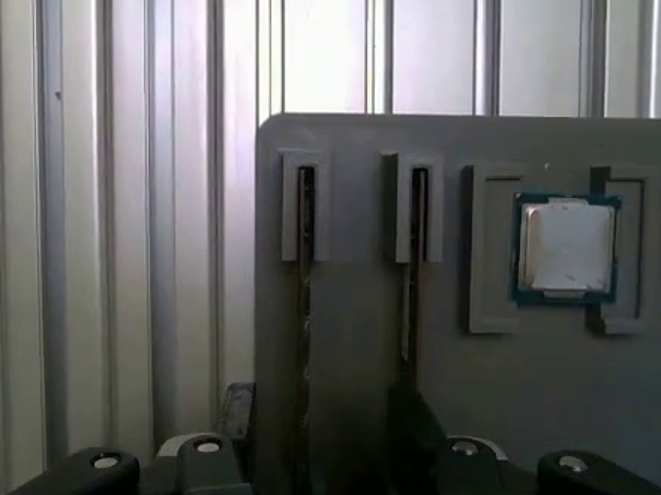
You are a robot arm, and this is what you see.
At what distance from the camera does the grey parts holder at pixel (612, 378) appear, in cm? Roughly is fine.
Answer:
21 cm
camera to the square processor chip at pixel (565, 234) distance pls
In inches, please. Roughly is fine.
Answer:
8 in
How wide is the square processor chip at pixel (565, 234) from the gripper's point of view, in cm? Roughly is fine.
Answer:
3 cm
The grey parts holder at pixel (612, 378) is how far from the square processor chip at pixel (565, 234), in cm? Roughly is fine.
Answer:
6 cm
